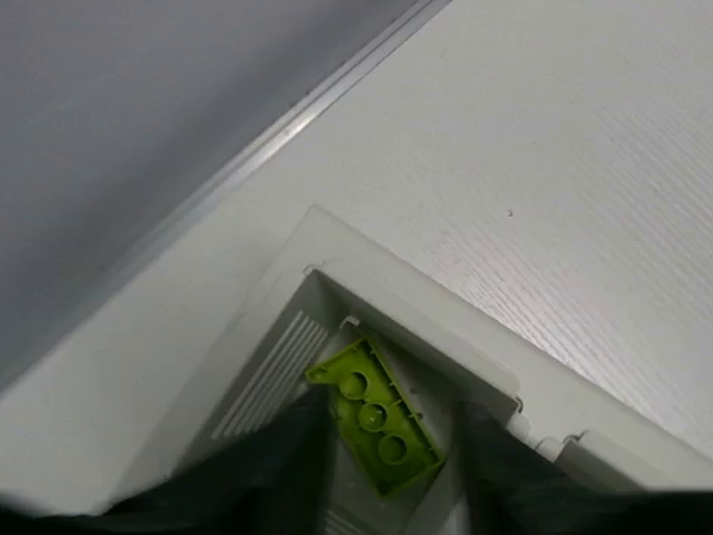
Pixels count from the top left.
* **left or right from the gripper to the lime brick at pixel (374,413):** left
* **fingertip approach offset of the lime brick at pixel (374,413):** 1.8 inches
